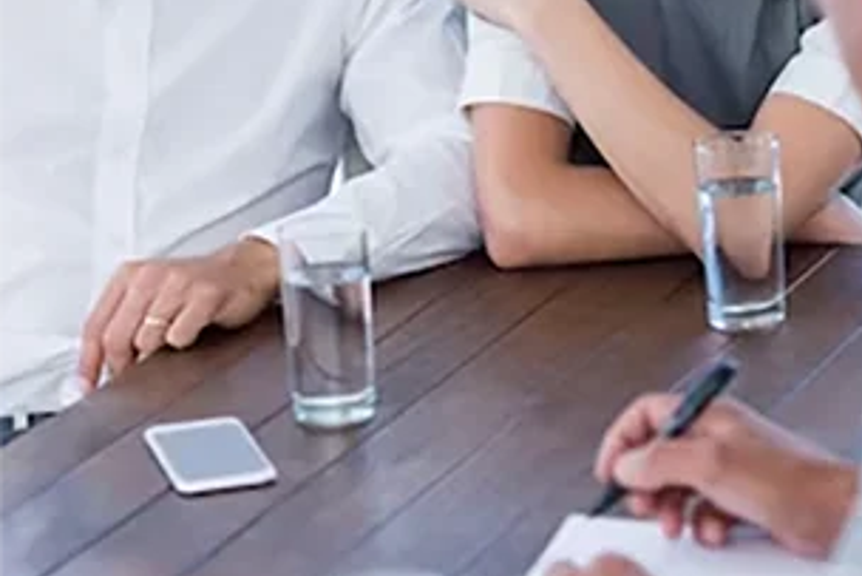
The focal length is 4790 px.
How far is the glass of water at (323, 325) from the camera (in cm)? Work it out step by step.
Edges: (323, 220), (334, 430)
Physical size across the view ≈ 14.9 cm
Size in pixels = sqrt((334 - 323)^2 + (430 - 220)^2) = 210 px
Distance from the camera = focal length * physical size / size in pixels = 4790 * 14.9 / 210 = 339.9 cm
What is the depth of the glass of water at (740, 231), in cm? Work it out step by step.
Edges: (737, 132), (745, 331)
Physical size across the view ≈ 15.1 cm
Size in pixels = sqrt((745 - 737)^2 + (331 - 132)^2) = 199 px
Distance from the camera = focal length * physical size / size in pixels = 4790 * 15.1 / 199 = 363.5 cm
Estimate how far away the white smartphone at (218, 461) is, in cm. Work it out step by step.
Edges: (144, 432), (277, 478)
Physical size across the view ≈ 9.6 cm
Size in pixels = sqrt((277 - 144)^2 + (478 - 432)^2) = 141 px
Distance from the camera = focal length * physical size / size in pixels = 4790 * 9.6 / 141 = 326.1 cm
